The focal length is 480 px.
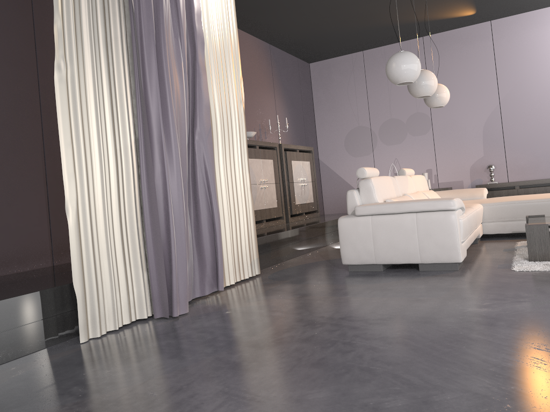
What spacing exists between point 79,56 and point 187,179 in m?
0.99

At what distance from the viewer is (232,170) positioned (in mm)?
3917

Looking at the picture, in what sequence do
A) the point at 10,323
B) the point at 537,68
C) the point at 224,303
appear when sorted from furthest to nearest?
1. the point at 537,68
2. the point at 224,303
3. the point at 10,323

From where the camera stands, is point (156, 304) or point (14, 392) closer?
point (14, 392)

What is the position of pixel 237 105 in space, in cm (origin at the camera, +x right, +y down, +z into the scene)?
(-32, -65, 406)

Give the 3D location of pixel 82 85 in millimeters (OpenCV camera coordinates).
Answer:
(-1071, -541, 2653)

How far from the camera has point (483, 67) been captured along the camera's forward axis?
23.7 feet

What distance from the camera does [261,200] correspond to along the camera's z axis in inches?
227

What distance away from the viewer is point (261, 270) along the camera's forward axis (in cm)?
440

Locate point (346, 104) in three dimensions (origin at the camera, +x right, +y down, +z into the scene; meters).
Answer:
(1.24, -1.35, 8.27)

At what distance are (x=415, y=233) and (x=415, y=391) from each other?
2.17 m

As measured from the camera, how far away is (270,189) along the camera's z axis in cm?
599

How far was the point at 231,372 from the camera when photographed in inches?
73.4

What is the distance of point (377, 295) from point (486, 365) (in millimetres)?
1250

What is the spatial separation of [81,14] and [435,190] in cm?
581

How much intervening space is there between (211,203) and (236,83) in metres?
1.25

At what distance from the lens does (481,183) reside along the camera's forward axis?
23.9 feet

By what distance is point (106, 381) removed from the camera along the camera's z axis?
74.9 inches

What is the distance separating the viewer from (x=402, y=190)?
4785 mm

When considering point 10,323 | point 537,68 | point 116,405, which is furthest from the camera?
point 537,68

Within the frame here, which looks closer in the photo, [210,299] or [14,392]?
[14,392]

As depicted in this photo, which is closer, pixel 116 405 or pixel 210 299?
pixel 116 405

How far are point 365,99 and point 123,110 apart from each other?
5.84 metres
